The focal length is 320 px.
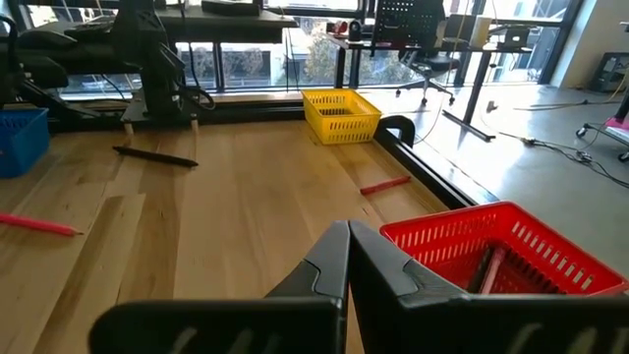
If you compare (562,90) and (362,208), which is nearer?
(362,208)

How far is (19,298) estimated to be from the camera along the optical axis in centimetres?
25.6

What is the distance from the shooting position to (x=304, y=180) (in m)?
0.443

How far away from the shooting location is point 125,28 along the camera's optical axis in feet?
1.592

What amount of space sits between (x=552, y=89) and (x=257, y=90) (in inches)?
162.23

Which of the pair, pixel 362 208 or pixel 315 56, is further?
pixel 315 56

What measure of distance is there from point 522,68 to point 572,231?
11.644ft

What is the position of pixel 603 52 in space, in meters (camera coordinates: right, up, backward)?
(3.885, 1.708, -4.333)

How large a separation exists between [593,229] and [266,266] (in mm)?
2171

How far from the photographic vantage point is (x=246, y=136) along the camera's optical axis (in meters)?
0.558

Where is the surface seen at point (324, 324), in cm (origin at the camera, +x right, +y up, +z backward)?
(0.0, -1.6, -3.5)

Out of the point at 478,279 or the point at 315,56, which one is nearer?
the point at 478,279

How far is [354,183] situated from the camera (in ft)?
1.455

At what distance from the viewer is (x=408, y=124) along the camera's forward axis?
0.576 metres

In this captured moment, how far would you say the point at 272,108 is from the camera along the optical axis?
2.112 feet

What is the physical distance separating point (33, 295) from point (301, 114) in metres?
0.483

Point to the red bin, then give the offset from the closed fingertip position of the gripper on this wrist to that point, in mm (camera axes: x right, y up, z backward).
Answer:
(491, 241), offset (164, -47, -213)

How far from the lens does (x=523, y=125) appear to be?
3.175m
